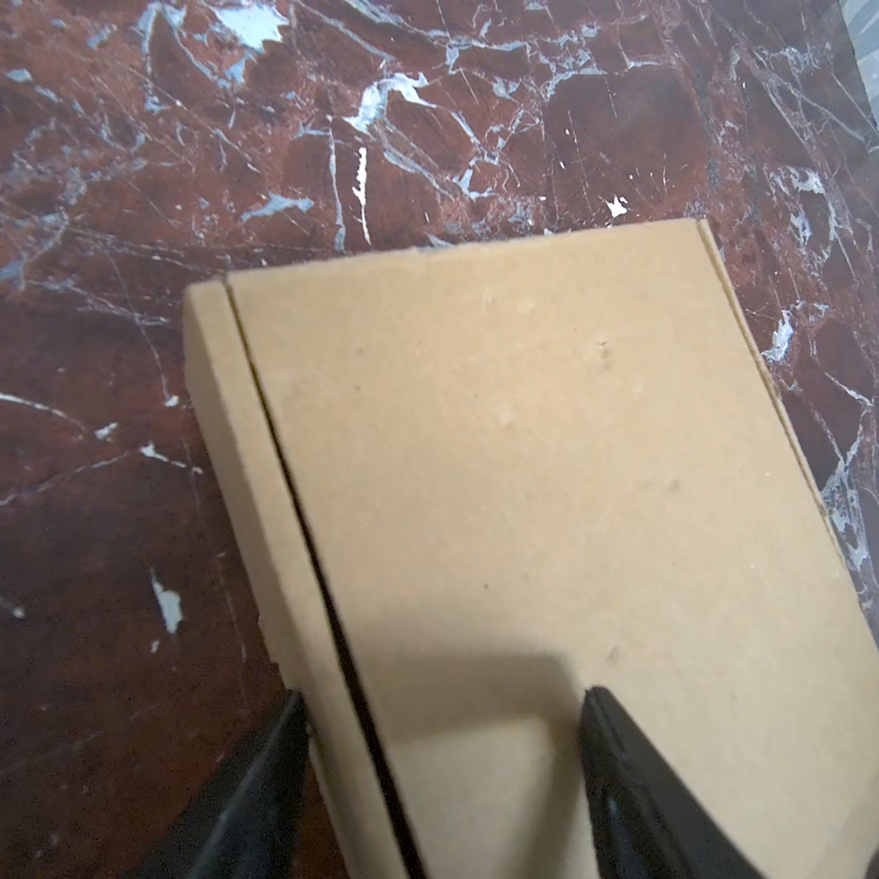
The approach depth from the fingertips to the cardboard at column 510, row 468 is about 2.5 centimetres.
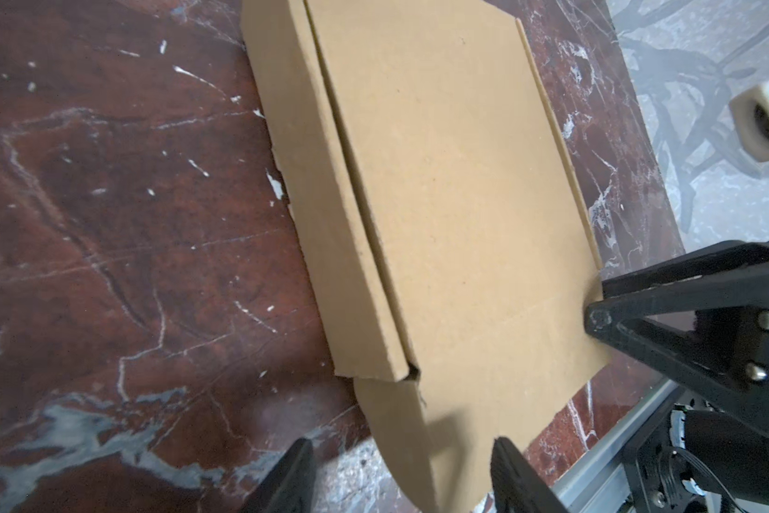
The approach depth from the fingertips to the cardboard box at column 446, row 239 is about 4.7 centimetres.
